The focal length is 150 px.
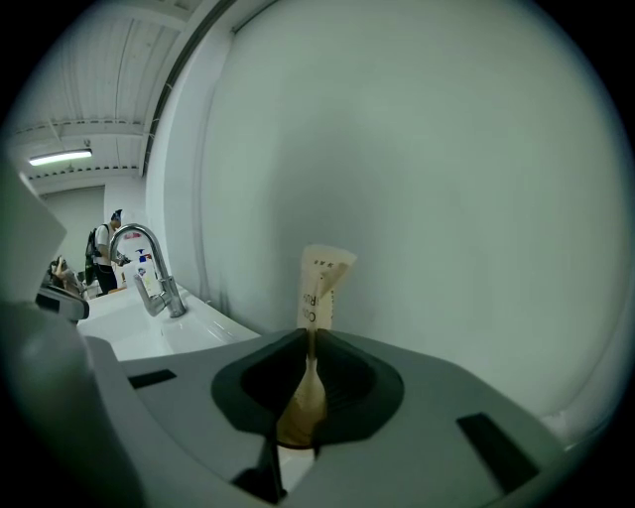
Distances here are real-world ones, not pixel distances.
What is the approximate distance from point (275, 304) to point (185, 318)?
0.250 metres

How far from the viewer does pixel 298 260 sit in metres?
0.321

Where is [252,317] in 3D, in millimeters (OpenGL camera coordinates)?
(-204, -199, -449)

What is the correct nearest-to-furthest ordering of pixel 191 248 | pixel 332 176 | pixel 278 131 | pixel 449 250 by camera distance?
pixel 449 250, pixel 332 176, pixel 278 131, pixel 191 248

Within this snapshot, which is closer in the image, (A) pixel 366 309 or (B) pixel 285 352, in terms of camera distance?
(B) pixel 285 352

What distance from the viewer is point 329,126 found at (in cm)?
23.4

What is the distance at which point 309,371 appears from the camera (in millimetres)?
102

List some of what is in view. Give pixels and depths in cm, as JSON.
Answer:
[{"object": "toothbrush", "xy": [322, 283], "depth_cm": 11.3}]

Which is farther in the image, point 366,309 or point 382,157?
point 366,309

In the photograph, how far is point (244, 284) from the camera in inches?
17.33

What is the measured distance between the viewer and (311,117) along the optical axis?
0.809 feet

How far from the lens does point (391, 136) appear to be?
0.622 ft

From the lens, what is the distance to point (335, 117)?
0.735 ft

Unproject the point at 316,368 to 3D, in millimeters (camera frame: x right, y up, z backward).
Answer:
(1, -89, -102)

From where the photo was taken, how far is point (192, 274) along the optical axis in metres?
0.553

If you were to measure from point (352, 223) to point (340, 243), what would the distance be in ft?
0.137

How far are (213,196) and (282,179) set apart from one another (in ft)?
1.129

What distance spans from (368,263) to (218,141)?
658 millimetres
